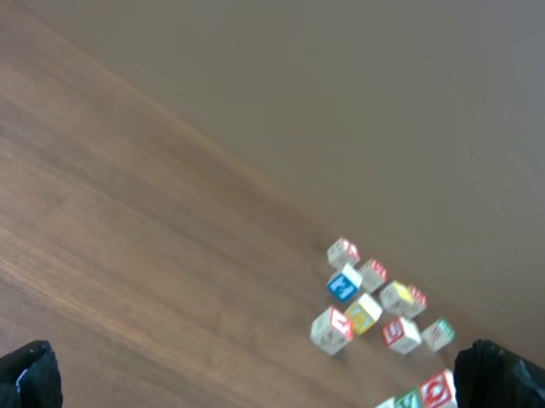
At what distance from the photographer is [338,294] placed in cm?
51.4

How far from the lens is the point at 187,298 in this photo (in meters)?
0.35

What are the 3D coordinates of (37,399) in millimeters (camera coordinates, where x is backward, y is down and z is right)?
(-84, 40, -48)

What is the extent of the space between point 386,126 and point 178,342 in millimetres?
425

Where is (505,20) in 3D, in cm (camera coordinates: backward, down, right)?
(-52.5, -22.6, 28.6)

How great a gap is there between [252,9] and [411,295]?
438 mm

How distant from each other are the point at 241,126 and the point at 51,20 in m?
0.28

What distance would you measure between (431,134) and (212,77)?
0.32 meters

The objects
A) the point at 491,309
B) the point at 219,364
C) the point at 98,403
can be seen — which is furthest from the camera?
the point at 491,309

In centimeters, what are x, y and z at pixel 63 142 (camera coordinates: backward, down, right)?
(-39.3, -5.8, -19.7)

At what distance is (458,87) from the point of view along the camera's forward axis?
568mm

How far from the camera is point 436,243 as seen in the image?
2.294 feet

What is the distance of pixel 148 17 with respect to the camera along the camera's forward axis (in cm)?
53.7

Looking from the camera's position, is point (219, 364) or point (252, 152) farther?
point (252, 152)

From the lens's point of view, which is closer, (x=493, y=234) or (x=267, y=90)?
(x=267, y=90)

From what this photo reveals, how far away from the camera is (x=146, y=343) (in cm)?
29.6

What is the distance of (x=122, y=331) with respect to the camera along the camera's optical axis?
0.29 m

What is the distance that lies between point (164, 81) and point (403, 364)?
18.85 inches

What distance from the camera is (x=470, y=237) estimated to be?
69.0 centimetres

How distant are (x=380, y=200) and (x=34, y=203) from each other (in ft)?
1.61

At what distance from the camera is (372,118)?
59.5cm

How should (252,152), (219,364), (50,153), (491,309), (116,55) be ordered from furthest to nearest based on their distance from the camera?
(491,309), (252,152), (116,55), (50,153), (219,364)

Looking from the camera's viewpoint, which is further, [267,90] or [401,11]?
[267,90]
